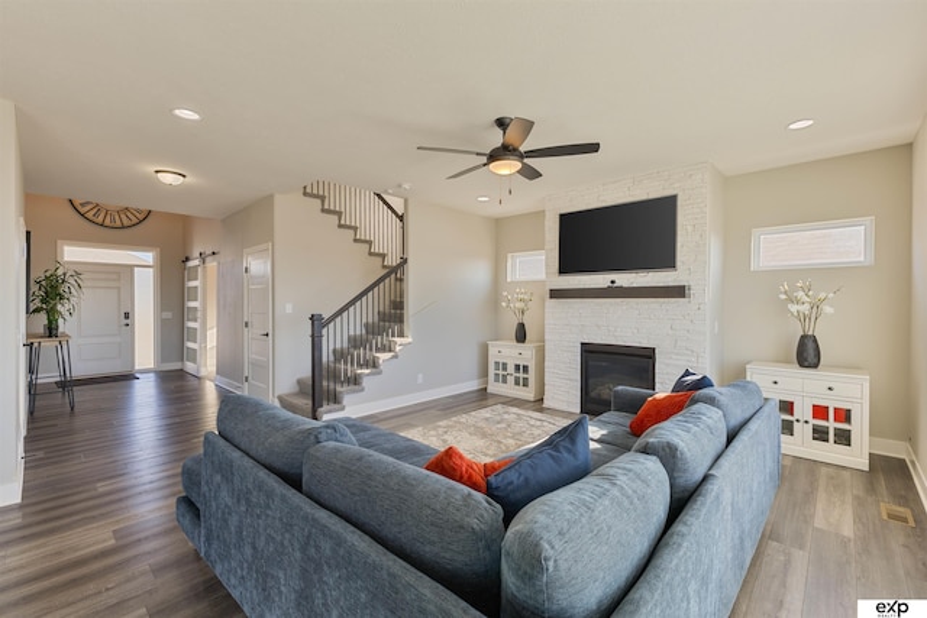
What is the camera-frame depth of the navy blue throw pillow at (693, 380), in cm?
292.0
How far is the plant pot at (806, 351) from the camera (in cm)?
387.9
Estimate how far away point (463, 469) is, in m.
1.409
